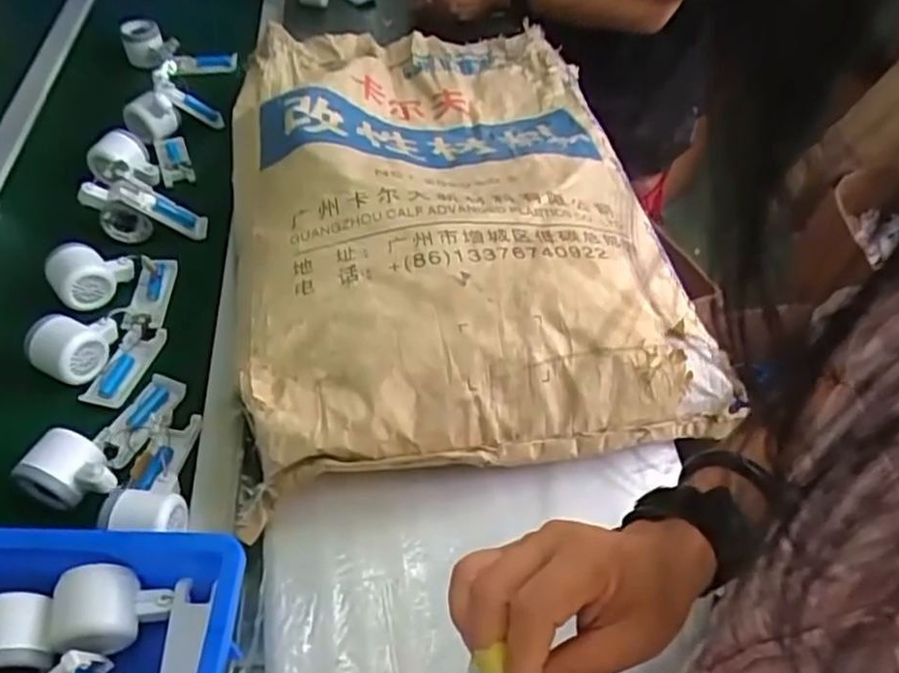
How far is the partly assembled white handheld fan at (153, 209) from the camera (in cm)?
83.3
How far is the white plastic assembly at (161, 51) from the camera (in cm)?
111.1
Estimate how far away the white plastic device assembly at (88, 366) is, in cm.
70.5
